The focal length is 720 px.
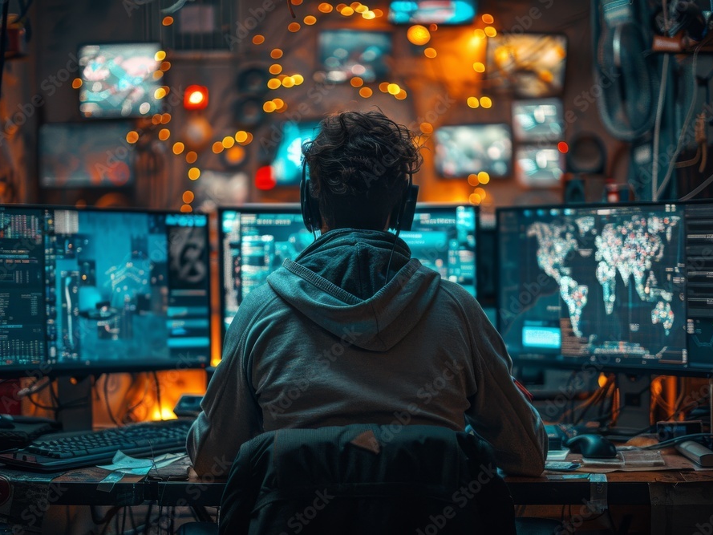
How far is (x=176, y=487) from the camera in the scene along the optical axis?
134 centimetres

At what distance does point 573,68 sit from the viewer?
3513 millimetres

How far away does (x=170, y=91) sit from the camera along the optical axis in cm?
352

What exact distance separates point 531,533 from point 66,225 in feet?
4.36

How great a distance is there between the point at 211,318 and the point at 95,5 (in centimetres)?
223

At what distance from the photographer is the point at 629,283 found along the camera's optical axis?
1798 mm

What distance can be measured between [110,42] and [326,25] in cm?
105

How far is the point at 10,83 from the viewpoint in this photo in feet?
10.2

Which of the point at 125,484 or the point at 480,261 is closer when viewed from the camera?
the point at 125,484

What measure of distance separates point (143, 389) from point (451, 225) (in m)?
1.64

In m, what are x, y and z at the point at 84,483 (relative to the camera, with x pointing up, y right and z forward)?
(-0.41, -0.52, 1.37)

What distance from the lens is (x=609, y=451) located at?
1522 millimetres

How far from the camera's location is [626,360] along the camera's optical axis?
1.80 meters

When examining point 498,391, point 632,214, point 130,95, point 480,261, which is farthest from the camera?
point 130,95

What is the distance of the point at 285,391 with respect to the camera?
1168 mm

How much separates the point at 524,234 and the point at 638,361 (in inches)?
17.4

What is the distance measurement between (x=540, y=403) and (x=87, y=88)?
263 cm

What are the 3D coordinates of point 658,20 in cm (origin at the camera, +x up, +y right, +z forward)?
(74, 90, 214)

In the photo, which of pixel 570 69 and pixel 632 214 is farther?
pixel 570 69

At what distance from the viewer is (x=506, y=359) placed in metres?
1.31

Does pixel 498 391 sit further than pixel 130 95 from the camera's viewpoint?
No

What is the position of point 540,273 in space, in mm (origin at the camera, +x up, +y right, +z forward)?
(-15, 494, 1926)

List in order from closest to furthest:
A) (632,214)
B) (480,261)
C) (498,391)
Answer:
(498,391), (632,214), (480,261)
